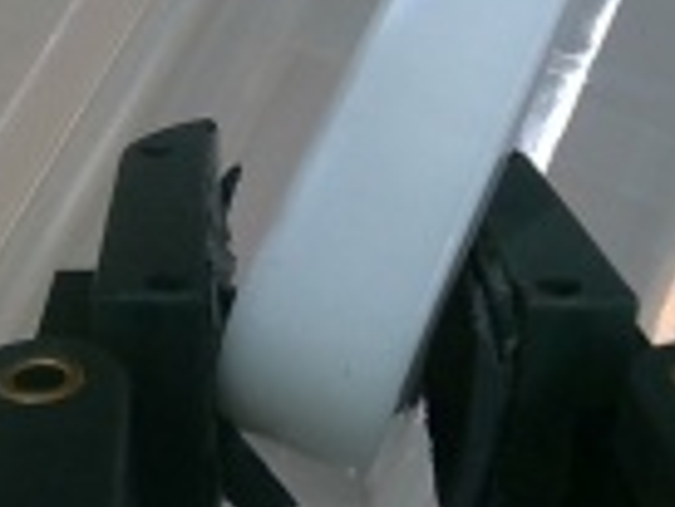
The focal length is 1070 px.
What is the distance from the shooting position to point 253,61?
1.143 ft

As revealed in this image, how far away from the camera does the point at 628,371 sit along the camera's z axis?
0.08 metres

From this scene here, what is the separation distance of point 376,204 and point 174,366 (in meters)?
0.02

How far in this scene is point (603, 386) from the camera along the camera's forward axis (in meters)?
0.09

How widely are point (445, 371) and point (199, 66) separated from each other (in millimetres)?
265

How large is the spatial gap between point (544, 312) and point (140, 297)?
0.102ft

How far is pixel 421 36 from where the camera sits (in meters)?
0.10

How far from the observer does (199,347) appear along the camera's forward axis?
84 mm

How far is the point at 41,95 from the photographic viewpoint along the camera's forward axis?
1.118 ft

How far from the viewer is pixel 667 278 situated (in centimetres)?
33.6

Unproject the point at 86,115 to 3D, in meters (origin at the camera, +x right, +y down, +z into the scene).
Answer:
(-0.082, -0.045, 0.339)

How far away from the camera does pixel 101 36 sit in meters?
0.35

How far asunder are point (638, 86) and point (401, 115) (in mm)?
278

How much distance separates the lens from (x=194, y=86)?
34.4 cm

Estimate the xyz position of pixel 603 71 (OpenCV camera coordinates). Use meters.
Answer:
(0.085, -0.059, 0.354)

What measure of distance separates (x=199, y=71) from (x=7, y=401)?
0.28m

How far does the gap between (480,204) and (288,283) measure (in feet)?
0.06

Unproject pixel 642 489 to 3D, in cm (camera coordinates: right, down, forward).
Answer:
(2.1, 1.6, 7.5)
